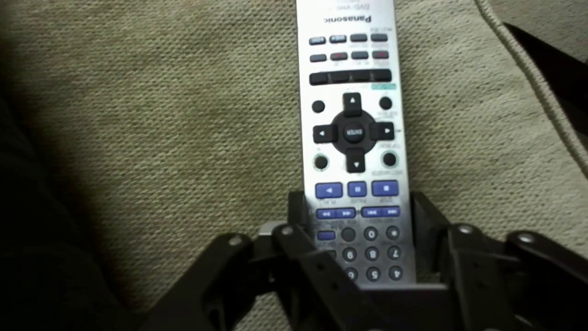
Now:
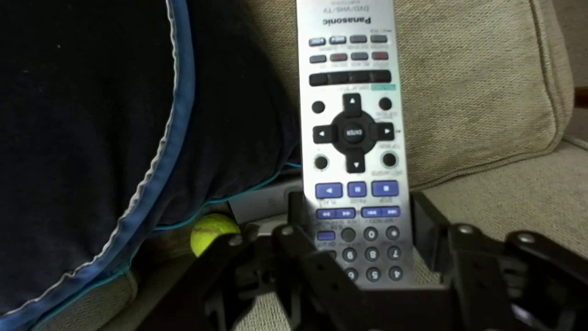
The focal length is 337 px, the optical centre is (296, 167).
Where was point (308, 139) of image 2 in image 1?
moved
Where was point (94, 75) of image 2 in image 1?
out of view
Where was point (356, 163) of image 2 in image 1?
moved
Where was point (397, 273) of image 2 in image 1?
moved
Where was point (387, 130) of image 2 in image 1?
moved
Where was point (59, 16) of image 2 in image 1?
out of view
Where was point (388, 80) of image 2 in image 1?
moved
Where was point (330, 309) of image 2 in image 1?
on the gripper
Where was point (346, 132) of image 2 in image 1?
moved
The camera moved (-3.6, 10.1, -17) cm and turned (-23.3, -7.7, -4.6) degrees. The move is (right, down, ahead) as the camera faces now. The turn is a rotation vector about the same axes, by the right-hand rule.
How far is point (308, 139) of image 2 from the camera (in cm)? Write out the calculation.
Match in image 1: it moved, so can't triangulate
Depth ≈ 17.1 cm
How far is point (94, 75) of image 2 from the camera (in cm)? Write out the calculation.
Match in image 1: out of view, so can't triangulate
Depth ≈ 20.3 cm
